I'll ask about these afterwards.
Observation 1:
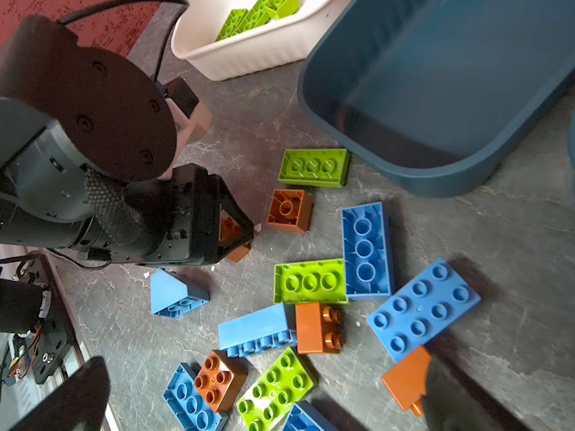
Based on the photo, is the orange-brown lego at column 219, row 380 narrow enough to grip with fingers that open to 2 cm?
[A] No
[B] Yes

A

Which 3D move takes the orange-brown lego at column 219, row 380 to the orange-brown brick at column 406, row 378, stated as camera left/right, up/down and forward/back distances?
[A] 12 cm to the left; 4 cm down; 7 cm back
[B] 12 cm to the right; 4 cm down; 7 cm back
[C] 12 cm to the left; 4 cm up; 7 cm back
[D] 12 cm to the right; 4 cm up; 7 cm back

D

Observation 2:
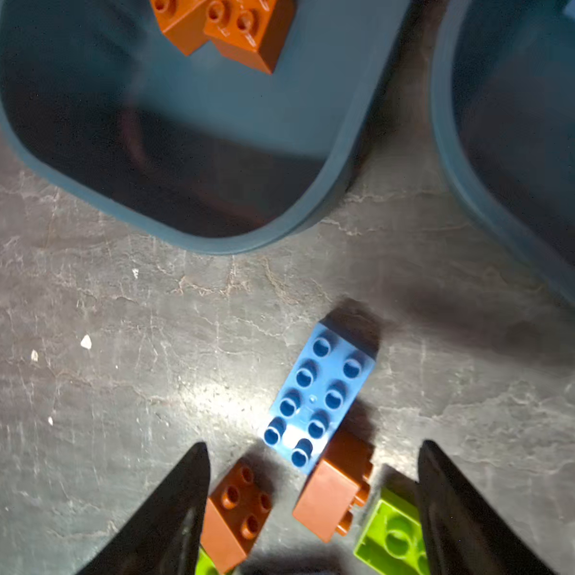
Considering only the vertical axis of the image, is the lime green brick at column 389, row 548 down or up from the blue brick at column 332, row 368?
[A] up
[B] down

B

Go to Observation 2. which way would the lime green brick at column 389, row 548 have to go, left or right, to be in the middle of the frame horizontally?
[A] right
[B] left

B

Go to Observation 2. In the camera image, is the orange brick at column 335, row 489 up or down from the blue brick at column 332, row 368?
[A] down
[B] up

A

